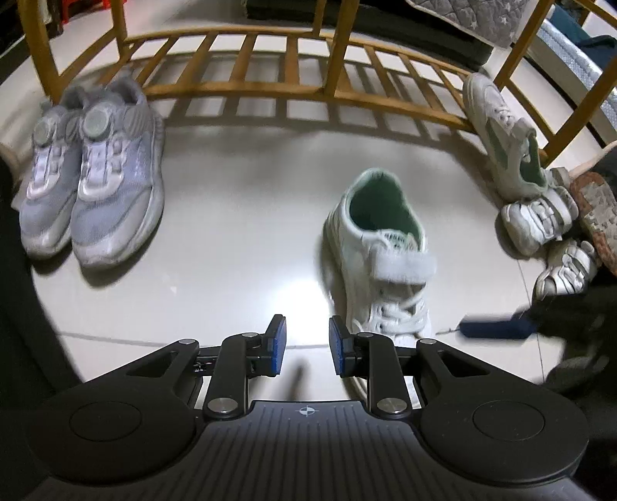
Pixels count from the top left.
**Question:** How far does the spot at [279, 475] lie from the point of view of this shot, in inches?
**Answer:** 1.6 inches.

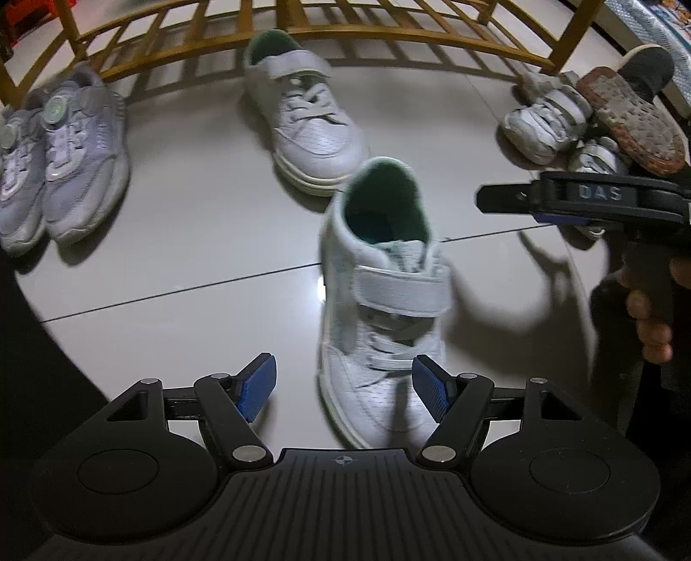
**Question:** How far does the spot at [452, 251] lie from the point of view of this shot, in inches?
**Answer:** 9.7 inches.

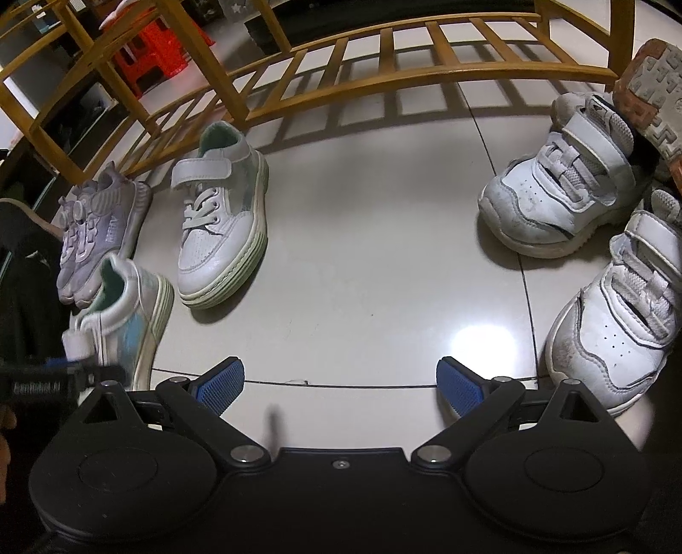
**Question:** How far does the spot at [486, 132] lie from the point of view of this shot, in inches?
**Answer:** 9.6 inches.

